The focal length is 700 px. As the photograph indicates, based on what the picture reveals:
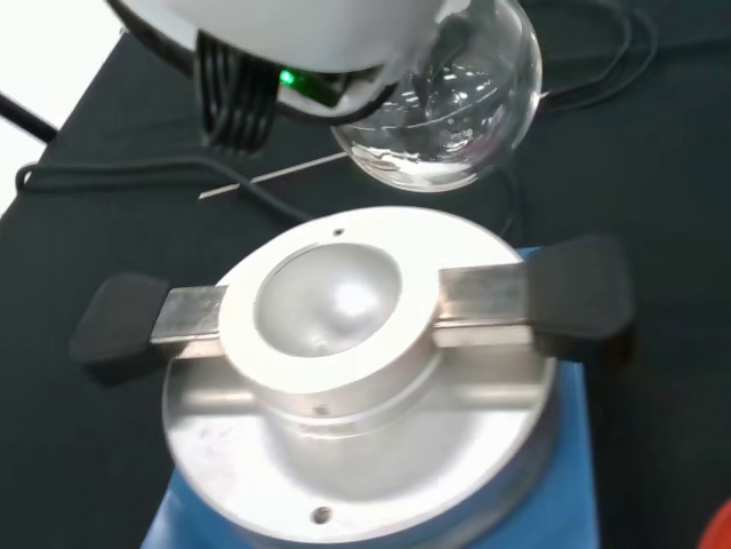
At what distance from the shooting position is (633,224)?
0.38 metres

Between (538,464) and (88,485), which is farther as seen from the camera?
(88,485)

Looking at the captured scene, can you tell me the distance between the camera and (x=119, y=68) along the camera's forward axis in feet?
2.04

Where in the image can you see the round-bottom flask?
[448, 109]

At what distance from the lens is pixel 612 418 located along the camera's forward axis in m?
0.31

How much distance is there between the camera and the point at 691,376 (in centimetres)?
31.2

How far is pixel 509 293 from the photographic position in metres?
0.22

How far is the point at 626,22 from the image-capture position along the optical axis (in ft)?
1.63

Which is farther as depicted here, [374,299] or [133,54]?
[133,54]

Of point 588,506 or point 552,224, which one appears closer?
point 588,506

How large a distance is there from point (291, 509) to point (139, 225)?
30.5 cm

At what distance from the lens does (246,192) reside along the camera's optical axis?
1.527ft

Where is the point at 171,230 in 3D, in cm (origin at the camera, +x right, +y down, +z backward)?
(-12.9, -3.0, -45.8)

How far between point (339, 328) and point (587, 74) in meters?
0.32

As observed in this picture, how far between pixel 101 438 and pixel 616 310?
0.895 ft

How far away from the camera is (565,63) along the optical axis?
1.581ft

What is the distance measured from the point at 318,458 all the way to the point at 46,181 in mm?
402

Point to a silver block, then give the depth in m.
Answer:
(344, 332), 0.237 m

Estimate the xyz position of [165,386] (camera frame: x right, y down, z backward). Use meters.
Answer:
(-0.074, 0.040, -0.256)
